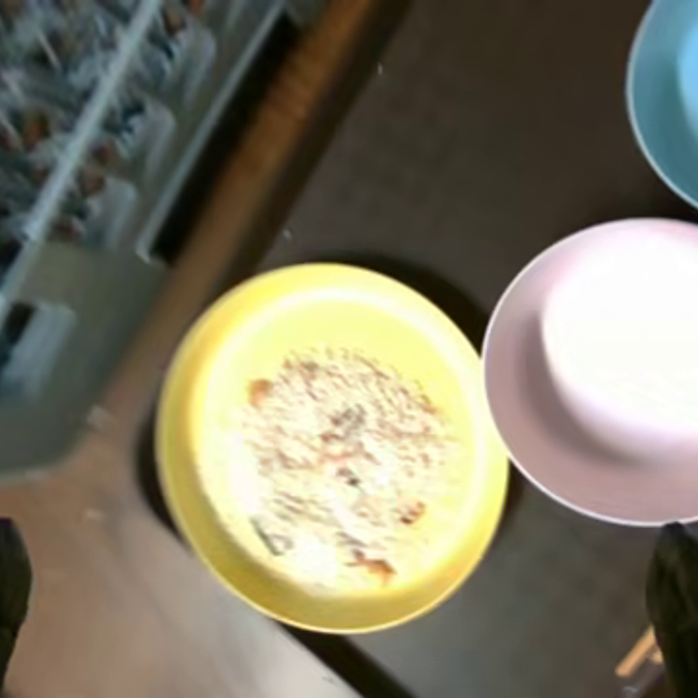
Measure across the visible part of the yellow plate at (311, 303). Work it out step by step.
True span ≈ 18.7 cm
Edges: (278, 272), (379, 628)
Span in pixels = sqrt((379 - 278)^2 + (628 - 272)^2) = 370 px
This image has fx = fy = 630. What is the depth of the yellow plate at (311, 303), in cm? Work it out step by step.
Distance = focal length * true span / span in pixels = 630 * 18.7 / 370 = 31.8 cm
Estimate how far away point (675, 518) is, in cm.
24.3
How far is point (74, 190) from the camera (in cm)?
27.8
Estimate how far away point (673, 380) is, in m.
0.279
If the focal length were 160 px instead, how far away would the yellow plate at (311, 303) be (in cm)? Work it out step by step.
Distance = focal length * true span / span in pixels = 160 * 18.7 / 370 = 8.1 cm
